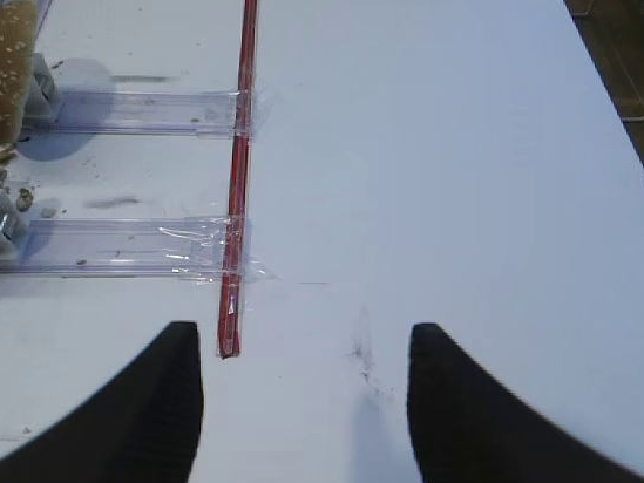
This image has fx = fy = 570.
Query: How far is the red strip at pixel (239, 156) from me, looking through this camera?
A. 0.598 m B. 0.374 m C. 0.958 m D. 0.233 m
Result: B.
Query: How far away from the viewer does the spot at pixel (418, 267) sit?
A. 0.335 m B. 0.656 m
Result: A.
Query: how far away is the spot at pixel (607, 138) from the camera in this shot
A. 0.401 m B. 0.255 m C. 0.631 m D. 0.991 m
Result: A.
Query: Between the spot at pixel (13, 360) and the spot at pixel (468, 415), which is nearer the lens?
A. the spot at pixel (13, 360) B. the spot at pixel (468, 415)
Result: B.
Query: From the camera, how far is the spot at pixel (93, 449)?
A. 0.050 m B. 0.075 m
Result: B.
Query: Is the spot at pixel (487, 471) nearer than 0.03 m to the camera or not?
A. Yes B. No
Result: B.
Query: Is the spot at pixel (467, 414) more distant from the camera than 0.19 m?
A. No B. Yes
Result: A.
